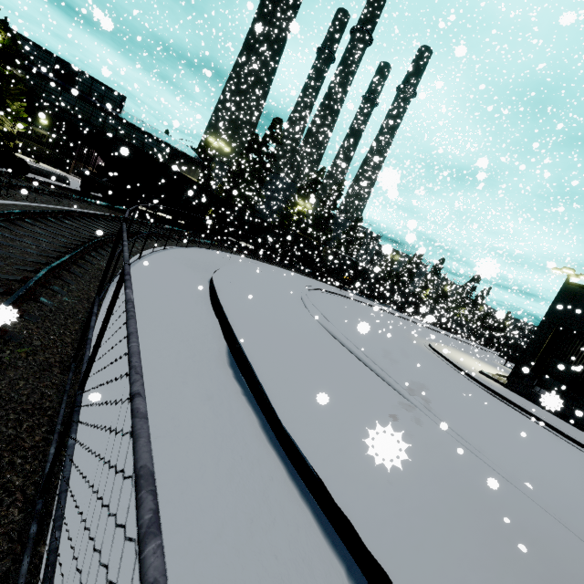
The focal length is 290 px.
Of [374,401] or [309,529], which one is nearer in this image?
[309,529]

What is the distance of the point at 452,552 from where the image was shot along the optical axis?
356cm

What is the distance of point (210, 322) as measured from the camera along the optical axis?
781cm

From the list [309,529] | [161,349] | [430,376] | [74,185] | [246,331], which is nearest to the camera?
[309,529]

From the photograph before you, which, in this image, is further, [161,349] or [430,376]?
[430,376]

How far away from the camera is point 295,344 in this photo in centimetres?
864

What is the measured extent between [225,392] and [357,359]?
238 inches

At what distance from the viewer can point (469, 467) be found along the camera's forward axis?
5953 millimetres

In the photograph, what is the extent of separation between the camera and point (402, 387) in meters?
9.29

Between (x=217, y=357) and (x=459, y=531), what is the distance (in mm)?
4978

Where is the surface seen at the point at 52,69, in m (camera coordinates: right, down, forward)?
(-24.39, -22.63, 29.73)

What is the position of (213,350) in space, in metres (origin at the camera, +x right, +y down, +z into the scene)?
(-1.74, 1.31, 6.52)

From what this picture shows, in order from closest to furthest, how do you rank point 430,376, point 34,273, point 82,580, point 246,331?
point 82,580 < point 34,273 < point 246,331 < point 430,376

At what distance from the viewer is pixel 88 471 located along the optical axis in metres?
2.75

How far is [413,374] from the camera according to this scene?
12.9 metres

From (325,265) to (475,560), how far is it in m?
40.5

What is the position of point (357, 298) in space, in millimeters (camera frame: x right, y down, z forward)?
(8847, 928, 39594)

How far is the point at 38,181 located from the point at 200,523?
20.3m

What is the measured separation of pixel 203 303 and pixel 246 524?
22.8 ft

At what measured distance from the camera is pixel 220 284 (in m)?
11.9

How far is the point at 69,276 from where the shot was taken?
20.9 ft

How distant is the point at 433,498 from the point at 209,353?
4.69 m

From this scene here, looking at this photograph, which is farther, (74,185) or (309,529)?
(74,185)
